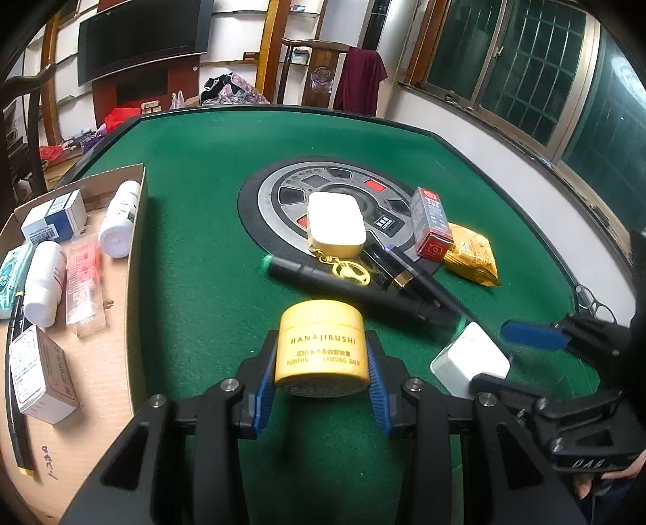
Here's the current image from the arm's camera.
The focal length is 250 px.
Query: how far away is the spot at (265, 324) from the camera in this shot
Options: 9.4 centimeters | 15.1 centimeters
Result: 15.1 centimeters
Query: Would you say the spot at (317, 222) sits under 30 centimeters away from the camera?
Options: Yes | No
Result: Yes
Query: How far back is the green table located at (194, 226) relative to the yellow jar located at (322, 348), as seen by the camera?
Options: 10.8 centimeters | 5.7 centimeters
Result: 10.8 centimeters
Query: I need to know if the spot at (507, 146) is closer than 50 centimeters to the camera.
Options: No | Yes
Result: No
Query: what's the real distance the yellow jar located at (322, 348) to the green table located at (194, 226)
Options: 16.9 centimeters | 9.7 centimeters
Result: 16.9 centimeters
